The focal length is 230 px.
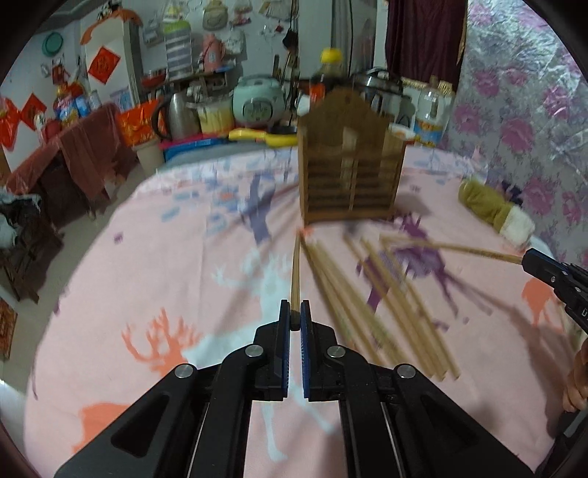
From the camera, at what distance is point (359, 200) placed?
0.316m

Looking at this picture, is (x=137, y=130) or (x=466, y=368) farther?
(x=137, y=130)

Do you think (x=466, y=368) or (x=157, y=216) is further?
(x=157, y=216)

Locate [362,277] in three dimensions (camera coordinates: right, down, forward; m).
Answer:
(0.079, 0.032, 0.257)

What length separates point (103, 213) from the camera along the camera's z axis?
4.199 ft

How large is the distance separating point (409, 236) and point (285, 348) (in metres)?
0.296

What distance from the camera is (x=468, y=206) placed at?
0.371 meters

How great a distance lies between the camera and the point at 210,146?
736 millimetres

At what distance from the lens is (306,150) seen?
0.858ft

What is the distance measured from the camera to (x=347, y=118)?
288mm

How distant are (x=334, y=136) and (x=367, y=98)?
67.5cm

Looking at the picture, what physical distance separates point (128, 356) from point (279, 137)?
2.092ft

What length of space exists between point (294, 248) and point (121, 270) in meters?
0.263

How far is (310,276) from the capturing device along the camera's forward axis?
0.853 ft

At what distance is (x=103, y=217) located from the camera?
1247 mm

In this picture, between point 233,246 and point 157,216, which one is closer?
point 233,246

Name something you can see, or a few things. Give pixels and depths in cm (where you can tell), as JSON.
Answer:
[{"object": "pink deer-print cloth", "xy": [147, 276], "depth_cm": 25.8}, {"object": "kettle", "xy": [180, 114], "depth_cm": 73.7}, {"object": "slatted wooden holder", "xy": [349, 177], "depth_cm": 29.2}, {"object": "wooden chopstick", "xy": [295, 268]}]

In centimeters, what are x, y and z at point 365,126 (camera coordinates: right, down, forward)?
(10.6, -18.9, 29.5)
